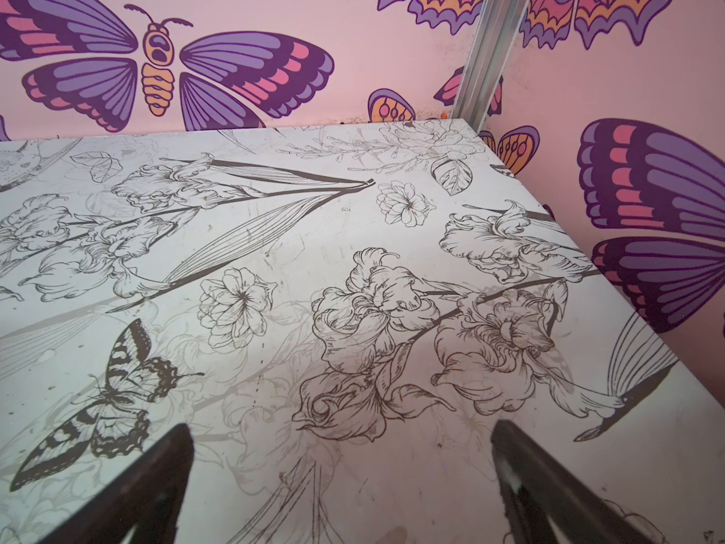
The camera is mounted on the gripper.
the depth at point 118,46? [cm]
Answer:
31.0 cm.
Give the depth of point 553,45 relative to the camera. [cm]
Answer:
33.6 cm.
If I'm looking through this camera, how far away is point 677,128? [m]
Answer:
0.248 m.
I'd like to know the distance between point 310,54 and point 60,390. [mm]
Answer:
387 mm.
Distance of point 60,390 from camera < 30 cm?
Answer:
Yes.
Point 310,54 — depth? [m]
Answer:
0.368 m.
